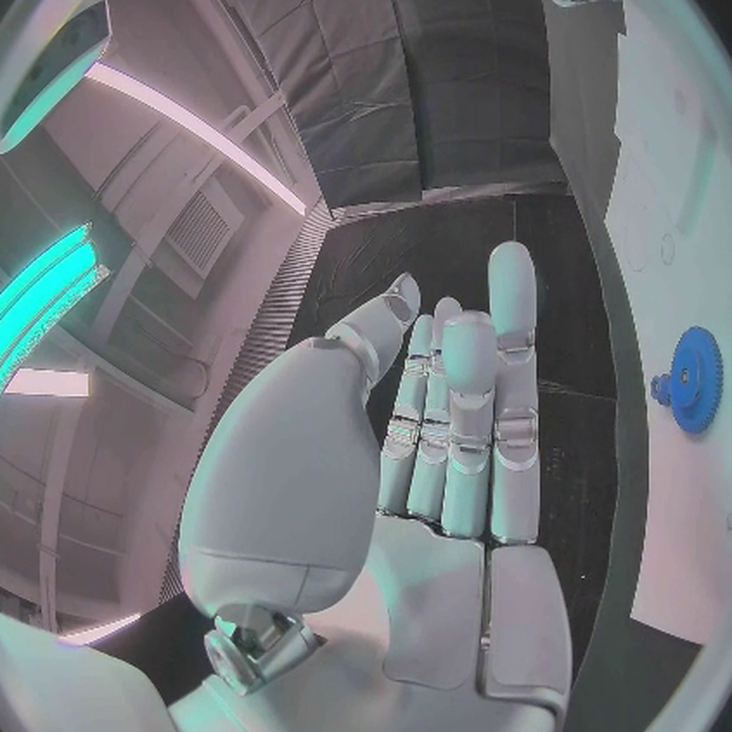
Does point (301, 186) appear closer to the camera than point (412, 211) in this picture? True or false? False.
Find the distance between point (158, 346) and the camera. In metres, please. The camera is 1.13 m from point (158, 346).
Tell me whether point (231, 241) is closer to the camera than point (243, 158). True or false? False.
For this image, determine the depth of point (281, 293). In metres, please. Point (281, 293) sits about 1.34 m away.
Any idea how far point (412, 211) is from point (231, 241)? In metres, please. It comes to 1.32 m.
At what distance from the camera does point (187, 333) appear? In metres, please. Roughly 1.27 m.
distance from point (187, 333) to point (158, 346)? In metres, please. Somewhere around 0.21 m.
